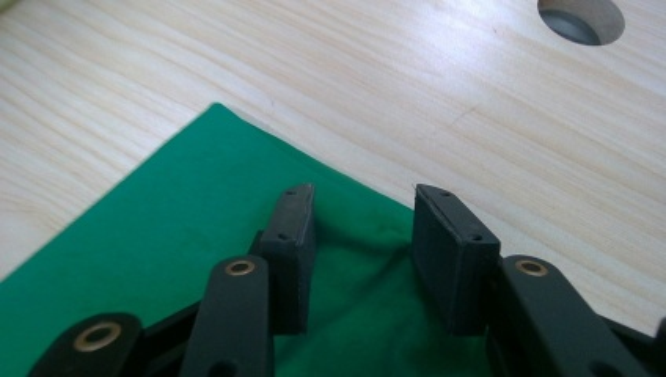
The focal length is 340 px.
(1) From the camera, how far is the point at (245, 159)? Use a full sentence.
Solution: From the viewpoint of this photo, the point at (245, 159) is 6.0 inches away.
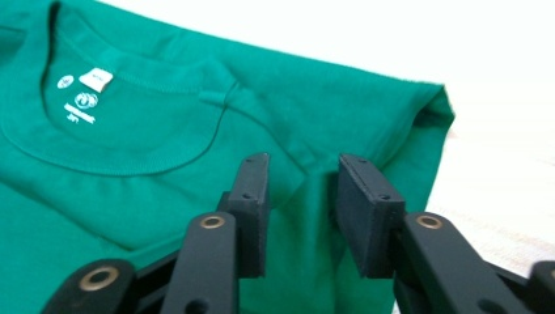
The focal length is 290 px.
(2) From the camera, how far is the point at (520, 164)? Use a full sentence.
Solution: From the viewpoint of this photo, the point at (520, 164) is 5.1 inches away.
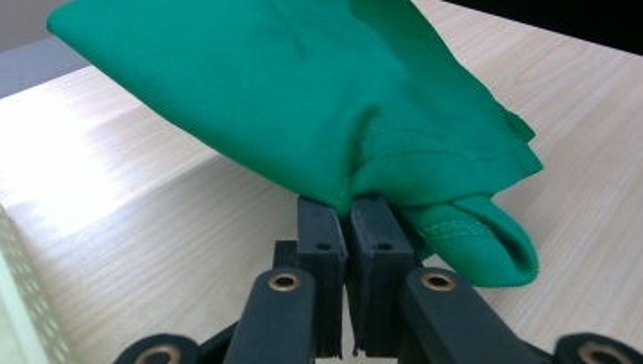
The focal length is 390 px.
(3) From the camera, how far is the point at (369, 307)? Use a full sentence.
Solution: From the viewpoint of this photo, the point at (369, 307) is 3.1 inches away.
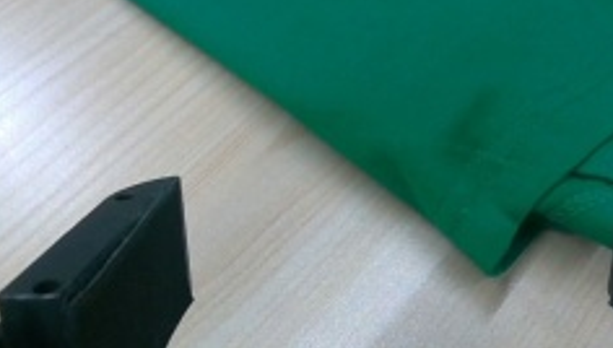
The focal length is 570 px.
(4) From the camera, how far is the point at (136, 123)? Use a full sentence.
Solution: From the viewpoint of this photo, the point at (136, 123) is 8.4 inches away.
